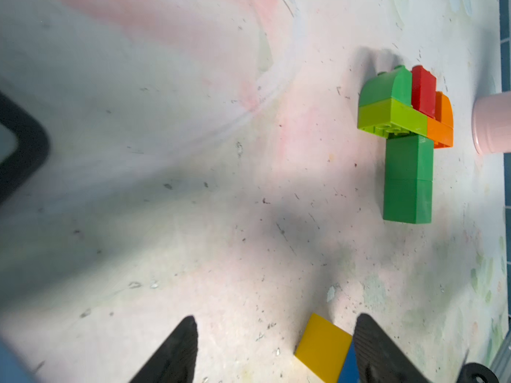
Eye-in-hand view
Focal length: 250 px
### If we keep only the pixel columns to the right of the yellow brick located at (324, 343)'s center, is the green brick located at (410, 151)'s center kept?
Yes.

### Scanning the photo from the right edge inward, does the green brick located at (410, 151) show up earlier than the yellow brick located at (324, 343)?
Yes.

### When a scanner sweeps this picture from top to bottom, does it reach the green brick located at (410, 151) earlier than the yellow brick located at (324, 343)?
Yes.

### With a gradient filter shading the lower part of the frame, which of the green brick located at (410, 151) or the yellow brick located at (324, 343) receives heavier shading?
The yellow brick.

